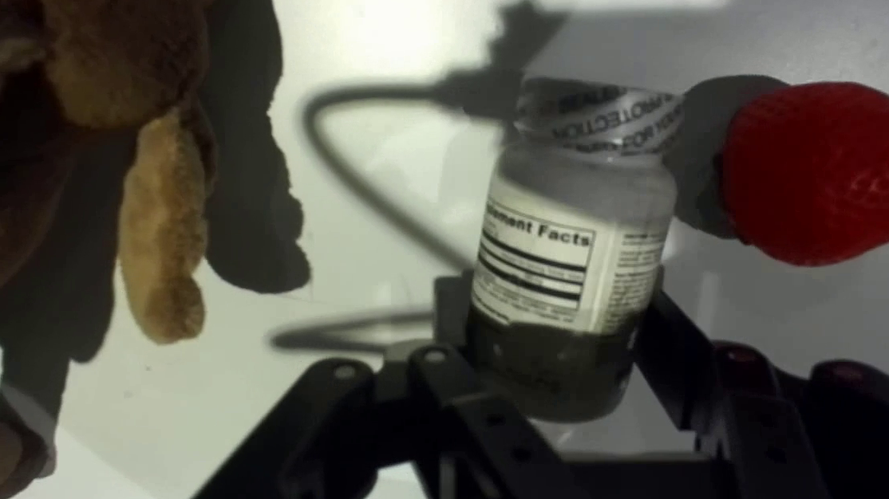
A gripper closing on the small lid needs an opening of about 0.6 inches.
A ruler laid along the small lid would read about 1.5 inches.
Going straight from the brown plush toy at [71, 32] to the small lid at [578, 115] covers 4.3 inches.
